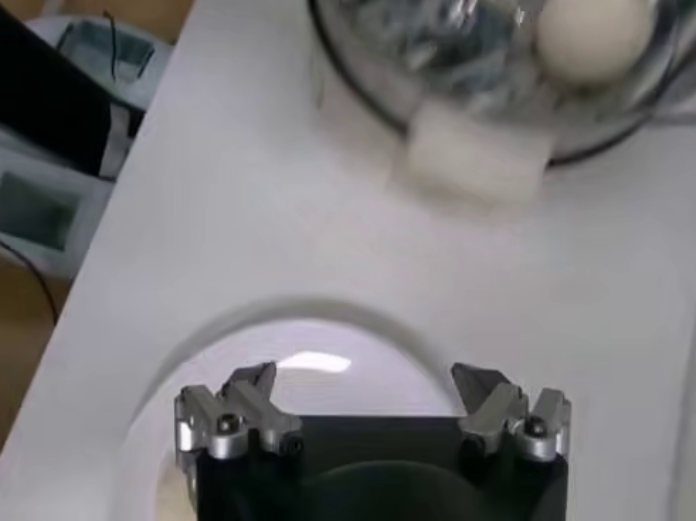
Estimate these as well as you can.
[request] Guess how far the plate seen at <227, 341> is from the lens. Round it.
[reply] Approximately 41 centimeters.
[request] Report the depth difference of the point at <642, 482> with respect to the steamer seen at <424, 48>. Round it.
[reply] 10 centimeters farther.
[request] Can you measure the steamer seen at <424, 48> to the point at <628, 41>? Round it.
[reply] The distance is about 13 centimeters.
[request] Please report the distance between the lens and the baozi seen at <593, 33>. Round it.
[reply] That's 31 centimeters.
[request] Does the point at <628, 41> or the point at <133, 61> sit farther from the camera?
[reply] It would be the point at <133, 61>.
